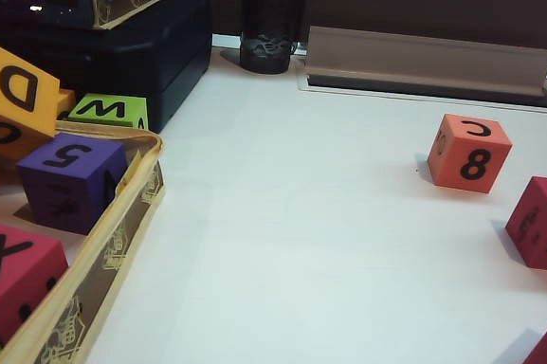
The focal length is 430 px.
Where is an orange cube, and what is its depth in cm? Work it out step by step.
Position in the image: (470, 149)
Endpoints: (431, 147), (504, 159)
Size in the image = sqrt((504 - 431)^2 + (159 - 147)^2) = 74 px
Physical size ≈ 6.5 cm
Distance from the camera = focal length * physical size / size in the image = 430 * 6.5 / 74 = 37.8 cm
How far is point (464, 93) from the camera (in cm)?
61.6
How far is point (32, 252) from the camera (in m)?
0.215
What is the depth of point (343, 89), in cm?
58.9
